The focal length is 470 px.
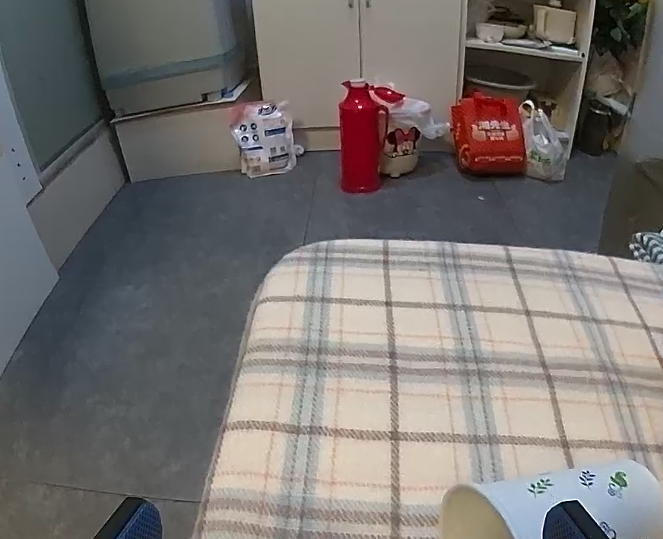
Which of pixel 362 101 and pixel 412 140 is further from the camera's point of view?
pixel 412 140

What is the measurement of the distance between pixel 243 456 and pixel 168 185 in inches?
63.29

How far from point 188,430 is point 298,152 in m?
1.156

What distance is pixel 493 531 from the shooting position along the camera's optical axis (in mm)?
140

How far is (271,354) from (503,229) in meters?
1.174

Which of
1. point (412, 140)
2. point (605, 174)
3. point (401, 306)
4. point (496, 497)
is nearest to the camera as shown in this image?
point (496, 497)

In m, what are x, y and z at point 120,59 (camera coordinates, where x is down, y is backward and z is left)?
(-0.787, -1.442, 0.741)

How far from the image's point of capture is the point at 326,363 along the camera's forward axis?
0.266 metres

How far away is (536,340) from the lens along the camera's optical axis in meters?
0.272

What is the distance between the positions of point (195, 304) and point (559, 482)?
1.057m

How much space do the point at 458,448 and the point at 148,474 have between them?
722 mm

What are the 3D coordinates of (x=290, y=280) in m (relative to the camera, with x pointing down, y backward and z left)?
(0.007, -0.329, 0.028)

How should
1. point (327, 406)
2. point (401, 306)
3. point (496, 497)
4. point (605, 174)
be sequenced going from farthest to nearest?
point (605, 174) > point (401, 306) > point (327, 406) > point (496, 497)

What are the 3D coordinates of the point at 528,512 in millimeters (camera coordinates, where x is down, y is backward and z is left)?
(76, -127, -64)

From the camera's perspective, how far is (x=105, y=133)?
1.567 metres

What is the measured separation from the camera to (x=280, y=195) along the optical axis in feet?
4.949

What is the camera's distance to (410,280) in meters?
0.322

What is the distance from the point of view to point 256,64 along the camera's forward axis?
169.0cm

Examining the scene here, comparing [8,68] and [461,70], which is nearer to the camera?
[8,68]

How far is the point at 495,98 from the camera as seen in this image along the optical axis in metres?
1.490

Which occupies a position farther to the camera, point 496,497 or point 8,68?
point 8,68

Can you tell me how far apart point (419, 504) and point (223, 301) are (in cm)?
96.7

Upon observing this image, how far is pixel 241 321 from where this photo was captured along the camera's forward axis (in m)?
1.056
